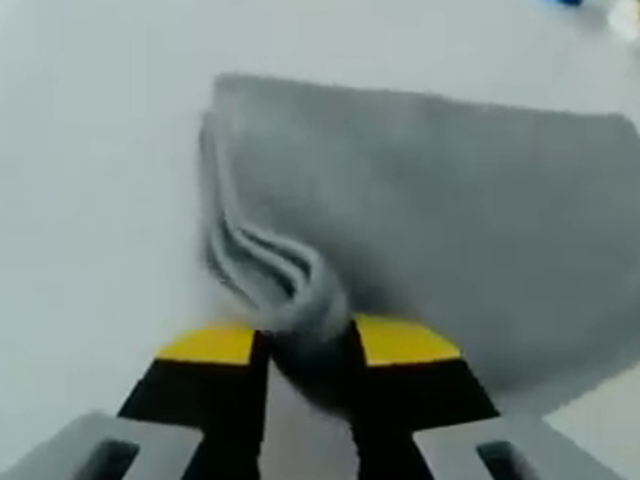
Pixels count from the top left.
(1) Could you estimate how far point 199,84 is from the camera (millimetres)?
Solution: 258 mm
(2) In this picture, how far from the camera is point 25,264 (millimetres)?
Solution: 150 mm
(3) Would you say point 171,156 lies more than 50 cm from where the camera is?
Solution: no
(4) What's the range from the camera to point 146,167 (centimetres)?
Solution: 20.3 cm
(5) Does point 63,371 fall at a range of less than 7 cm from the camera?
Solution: no
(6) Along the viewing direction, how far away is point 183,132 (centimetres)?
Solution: 22.5 cm
